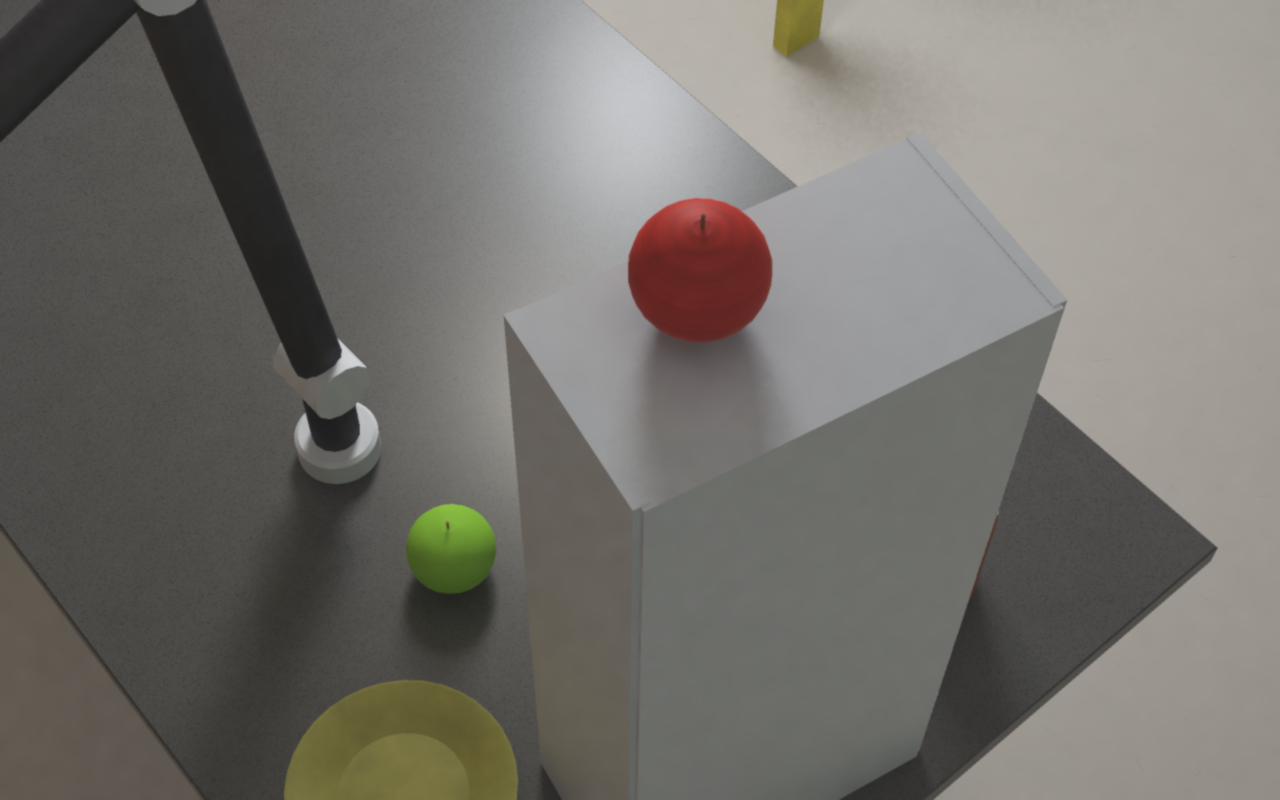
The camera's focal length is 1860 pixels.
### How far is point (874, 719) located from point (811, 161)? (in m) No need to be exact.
around 1.9 meters

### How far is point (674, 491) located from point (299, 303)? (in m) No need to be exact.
around 0.6 meters

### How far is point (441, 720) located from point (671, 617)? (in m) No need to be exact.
around 0.6 meters

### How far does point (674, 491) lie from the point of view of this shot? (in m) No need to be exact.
around 1.0 meters

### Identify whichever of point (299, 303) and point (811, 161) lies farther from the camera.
point (811, 161)

